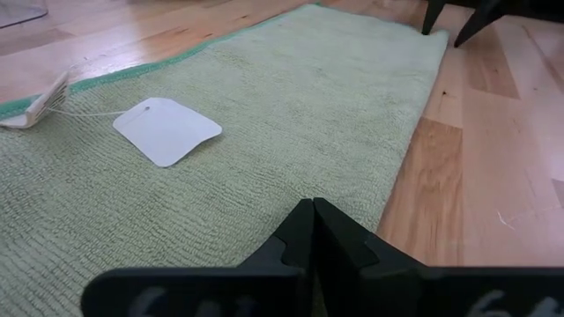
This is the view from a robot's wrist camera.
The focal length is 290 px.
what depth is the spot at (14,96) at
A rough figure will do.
6 inches.
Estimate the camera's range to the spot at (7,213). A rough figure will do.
4 inches.
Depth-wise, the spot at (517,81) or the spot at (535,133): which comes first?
The spot at (535,133).
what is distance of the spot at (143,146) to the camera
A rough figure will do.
5 inches.
